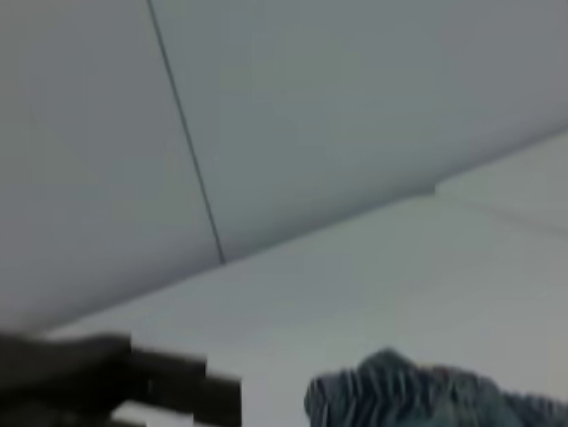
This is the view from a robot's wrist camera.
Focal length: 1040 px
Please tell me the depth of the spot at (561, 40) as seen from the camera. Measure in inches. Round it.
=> Around 40 in.
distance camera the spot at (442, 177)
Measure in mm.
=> Around 1000 mm.
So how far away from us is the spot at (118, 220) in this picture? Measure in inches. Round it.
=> Around 35 in.
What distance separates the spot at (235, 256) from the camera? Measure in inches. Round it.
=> Around 37 in.
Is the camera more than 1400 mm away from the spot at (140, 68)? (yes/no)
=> No.
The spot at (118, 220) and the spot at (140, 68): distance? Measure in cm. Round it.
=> Around 13 cm.
